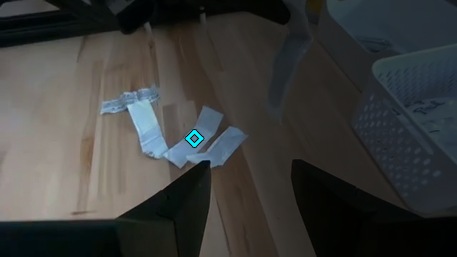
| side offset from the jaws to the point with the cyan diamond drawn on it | Left: 0.059 m |
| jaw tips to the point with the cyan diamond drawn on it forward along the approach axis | 0.168 m |
